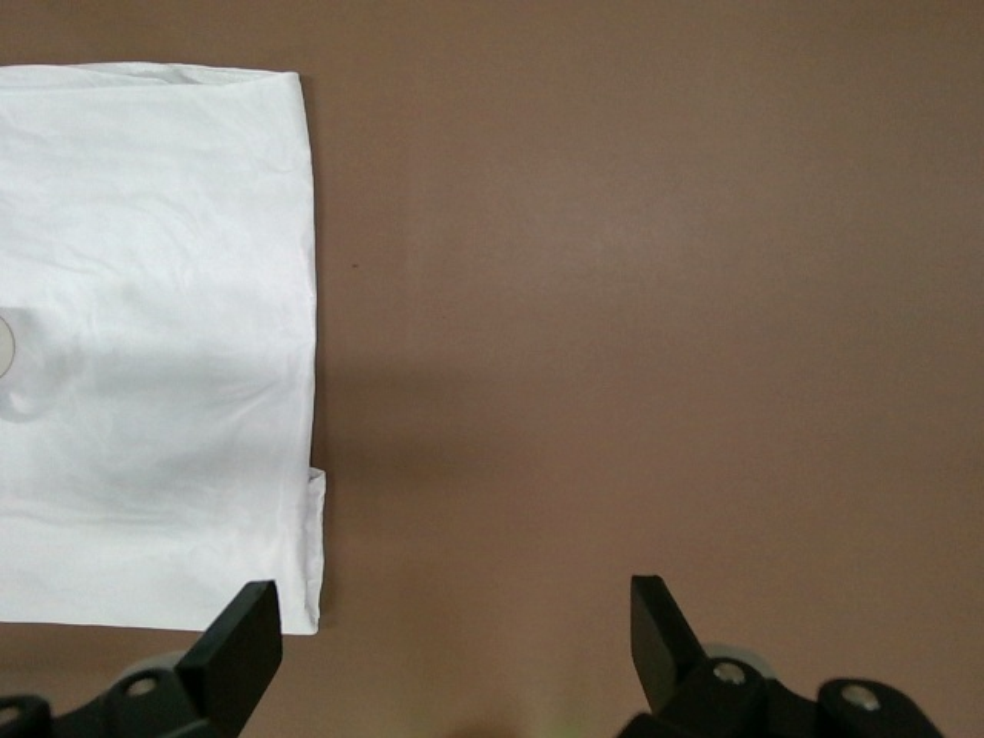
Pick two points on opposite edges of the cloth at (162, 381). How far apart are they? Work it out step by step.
Actual span ≈ 60.4 cm
Endpoints: (162, 65), (162, 626)
Span in the image = 626 − 65 = 561 px
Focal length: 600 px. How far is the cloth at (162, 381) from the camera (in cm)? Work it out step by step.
Depth = focal length × actual span ÷ span in the image = 600 × 60.4 ÷ 561 = 64.6 cm
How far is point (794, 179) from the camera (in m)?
0.610
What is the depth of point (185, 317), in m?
0.630
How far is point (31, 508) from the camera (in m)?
0.646
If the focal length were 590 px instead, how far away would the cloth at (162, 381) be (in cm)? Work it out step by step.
Depth = focal length × actual span ÷ span in the image = 590 × 60.4 ÷ 561 = 63.5 cm
